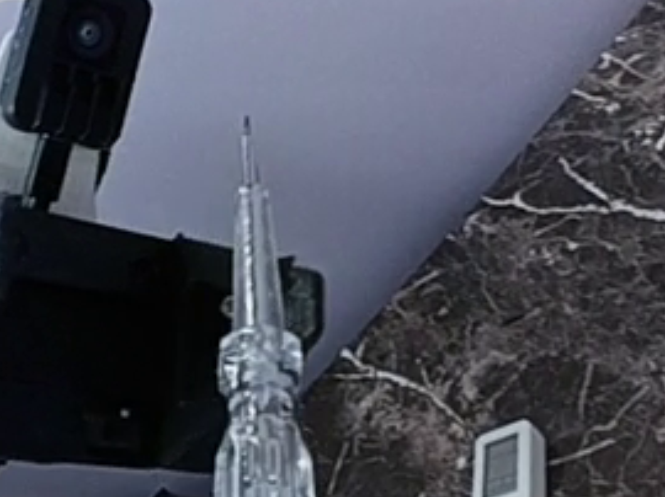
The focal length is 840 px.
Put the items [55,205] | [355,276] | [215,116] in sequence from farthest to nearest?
1. [355,276]
2. [215,116]
3. [55,205]

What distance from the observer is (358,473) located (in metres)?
0.54

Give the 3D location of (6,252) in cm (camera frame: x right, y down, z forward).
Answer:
(-5.8, 0.1, 14.2)

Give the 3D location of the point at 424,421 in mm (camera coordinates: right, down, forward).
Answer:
(59, 110, 527)

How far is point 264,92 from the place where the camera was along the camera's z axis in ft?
2.06

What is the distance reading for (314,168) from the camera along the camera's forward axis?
65.5cm

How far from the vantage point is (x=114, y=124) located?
24.4 centimetres

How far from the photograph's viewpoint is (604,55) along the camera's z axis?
67.0 centimetres

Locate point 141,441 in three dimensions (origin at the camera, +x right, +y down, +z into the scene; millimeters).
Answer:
(-51, 52, 221)

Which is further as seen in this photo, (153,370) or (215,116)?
(215,116)

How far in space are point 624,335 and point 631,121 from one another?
0.641 ft

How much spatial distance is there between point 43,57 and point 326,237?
45.3 cm

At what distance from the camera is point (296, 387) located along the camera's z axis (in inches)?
4.66

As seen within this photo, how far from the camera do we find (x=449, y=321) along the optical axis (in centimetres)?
57.9

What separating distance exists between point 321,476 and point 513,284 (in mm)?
183

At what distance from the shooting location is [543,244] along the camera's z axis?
1.851 ft

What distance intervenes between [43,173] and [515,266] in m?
0.40

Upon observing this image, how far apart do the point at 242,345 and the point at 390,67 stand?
1.853 feet

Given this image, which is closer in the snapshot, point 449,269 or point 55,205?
point 55,205

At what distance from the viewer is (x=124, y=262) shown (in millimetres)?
227

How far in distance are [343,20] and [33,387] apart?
0.49 m

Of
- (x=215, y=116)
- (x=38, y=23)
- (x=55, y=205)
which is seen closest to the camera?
(x=38, y=23)
